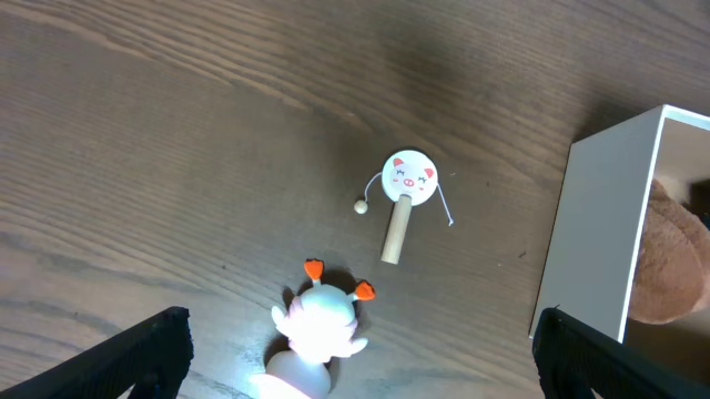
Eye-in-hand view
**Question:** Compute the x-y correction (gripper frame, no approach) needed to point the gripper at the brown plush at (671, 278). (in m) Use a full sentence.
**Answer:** The alignment correction needed for the brown plush at (671, 278) in the end effector's frame is 0.225 meters right and 0.091 meters down.

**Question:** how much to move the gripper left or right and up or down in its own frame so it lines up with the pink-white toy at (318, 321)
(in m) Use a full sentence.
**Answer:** In the tool frame, pointing the fingers straight at the pink-white toy at (318, 321) calls for a shift of 0.029 meters left and 0.128 meters down.

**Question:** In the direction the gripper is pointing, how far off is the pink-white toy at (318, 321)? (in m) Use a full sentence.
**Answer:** The approach-axis offset between the TCP and the pink-white toy at (318, 321) is 0.131 meters.

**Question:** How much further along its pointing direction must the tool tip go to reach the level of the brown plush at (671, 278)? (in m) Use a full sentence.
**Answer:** The fingertips would draw even with the brown plush at (671, 278) after a forward move of 0.134 meters.

